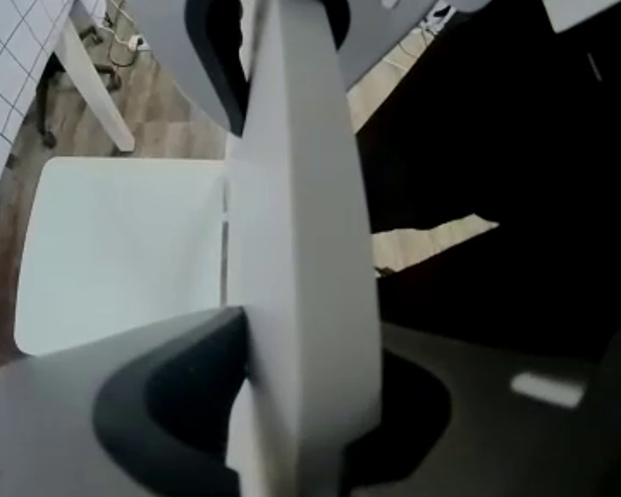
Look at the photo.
Input: Can you tell if the point at column 389, row 339 is closer to the camera than the point at column 55, row 95?
A: No B: Yes
Output: B
Input: Can you tell if the point at column 195, row 14 is closer to the camera than the point at column 178, row 100?
A: Yes B: No
Output: A
Input: Can you tell if the point at column 379, row 67 is closer to the camera than the point at column 110, row 107?
A: Yes B: No
Output: B
Input: what depth is the point at column 327, row 152 at
A: 0.031 meters B: 0.111 meters C: 0.073 meters D: 0.048 meters
Output: C
Input: The point at column 327, row 152 is how far from the point at column 55, row 95?
A: 1.400 meters B: 2.614 meters C: 0.402 meters D: 0.750 meters
Output: A
